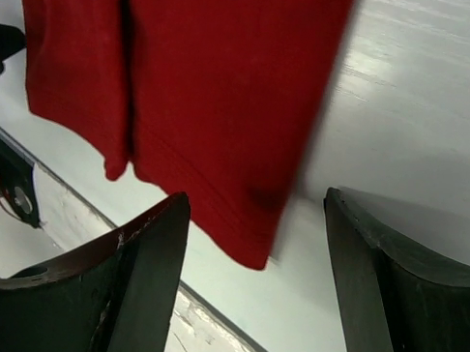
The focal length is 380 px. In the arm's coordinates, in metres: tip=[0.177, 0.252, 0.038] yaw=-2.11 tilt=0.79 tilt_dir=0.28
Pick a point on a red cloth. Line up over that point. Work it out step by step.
Red cloth: at (240, 0)
Spot straight below the gripper: (279, 186)
Error right in the picture ≈ -0.015 m
Error up in the picture ≈ 0.072 m
Picture right, in the arm's axes = (cos(yaw), sin(yaw)) = (cos(-2.11), sin(-2.11)) = (-0.513, -0.858)
Picture up, in the arm's axes = (-sin(yaw), cos(yaw)) = (0.858, -0.513)
Move = error right × picture right + error up × picture up = -0.015 × (-0.513, -0.858) + 0.072 × (0.858, -0.513) = (0.069, -0.024) m
New position = tip + move = (0.177, 0.252) + (0.069, -0.024) = (0.246, 0.228) m
Length of the move = √(0.069² + (-0.024)²) = 0.073 m
Lined up before moving (within 0.02 m)? 0.073 ≥ 0.02, so no
